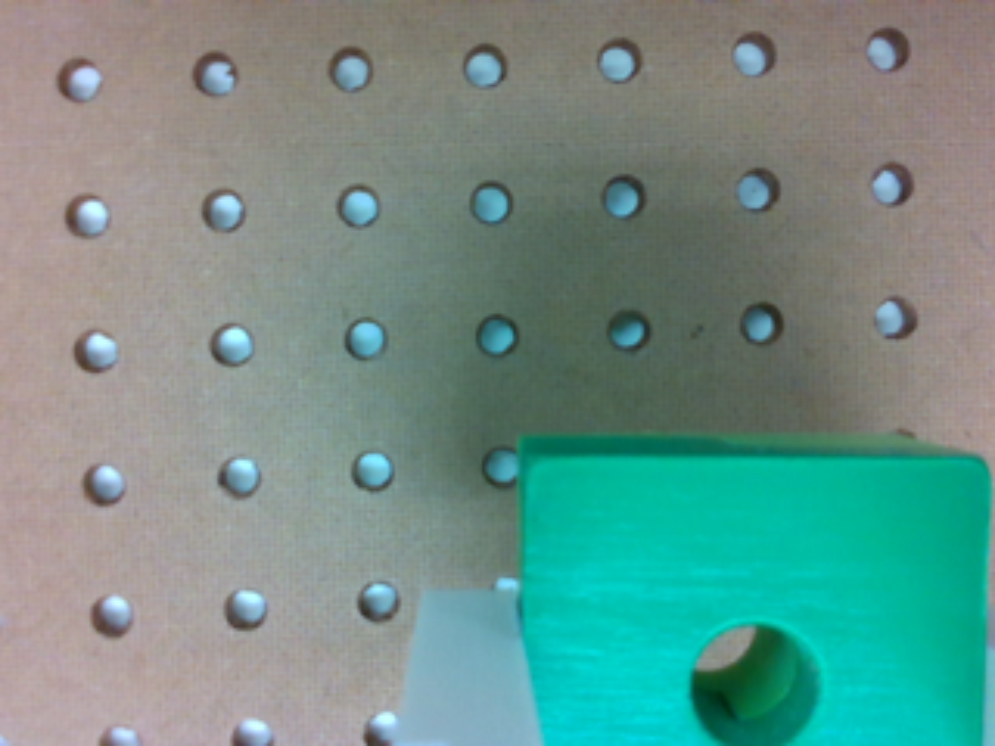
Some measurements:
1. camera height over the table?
About 18.2cm
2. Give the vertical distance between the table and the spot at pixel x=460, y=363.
About 0.0cm
